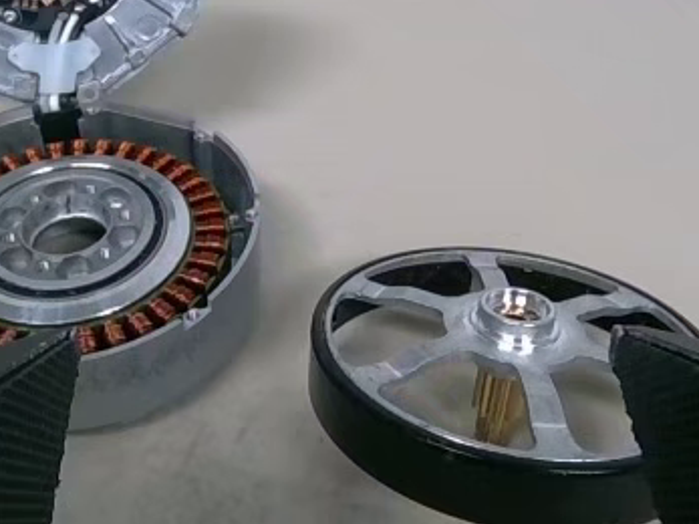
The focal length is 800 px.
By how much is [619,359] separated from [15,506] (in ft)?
0.24

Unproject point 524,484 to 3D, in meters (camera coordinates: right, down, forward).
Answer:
(0.029, 0.038, 0.139)

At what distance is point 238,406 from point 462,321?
5.4 cm

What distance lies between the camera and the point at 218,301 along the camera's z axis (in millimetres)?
170

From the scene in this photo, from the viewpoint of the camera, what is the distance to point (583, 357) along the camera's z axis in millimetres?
168

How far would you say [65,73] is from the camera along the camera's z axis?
0.681 feet

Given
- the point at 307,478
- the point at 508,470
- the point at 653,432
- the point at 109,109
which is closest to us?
the point at 653,432

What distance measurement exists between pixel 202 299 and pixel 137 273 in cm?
1.6

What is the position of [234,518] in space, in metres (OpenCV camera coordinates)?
(-0.024, 0.053, 0.163)

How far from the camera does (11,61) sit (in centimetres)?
20.2

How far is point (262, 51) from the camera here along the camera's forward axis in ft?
0.94

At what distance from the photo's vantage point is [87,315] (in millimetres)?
168

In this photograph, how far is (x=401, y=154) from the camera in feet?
0.83

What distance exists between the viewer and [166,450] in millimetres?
172

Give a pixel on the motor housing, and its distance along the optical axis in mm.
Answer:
(67, 254), 178 mm

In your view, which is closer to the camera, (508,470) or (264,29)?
(508,470)

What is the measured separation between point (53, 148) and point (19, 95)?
17 mm

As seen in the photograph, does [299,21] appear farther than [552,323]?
Yes
